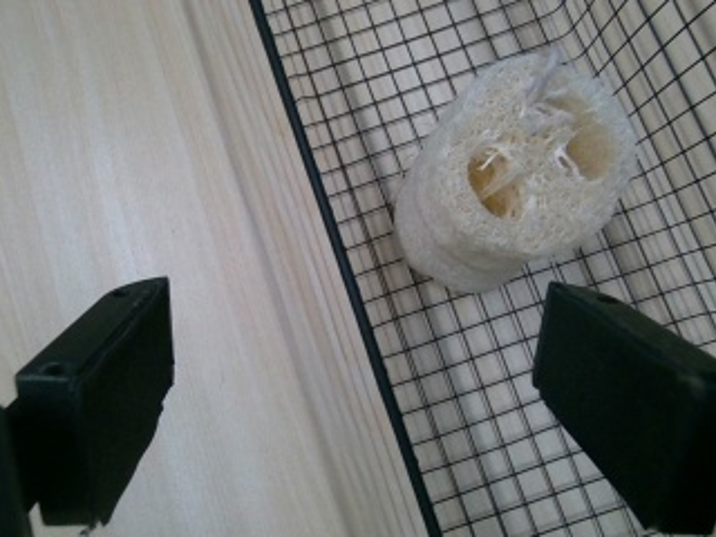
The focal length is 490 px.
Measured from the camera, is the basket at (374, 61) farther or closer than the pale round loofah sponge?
farther

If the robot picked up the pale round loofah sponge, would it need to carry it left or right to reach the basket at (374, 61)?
left

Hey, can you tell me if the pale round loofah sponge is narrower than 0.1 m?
yes

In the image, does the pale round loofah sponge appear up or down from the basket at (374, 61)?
down

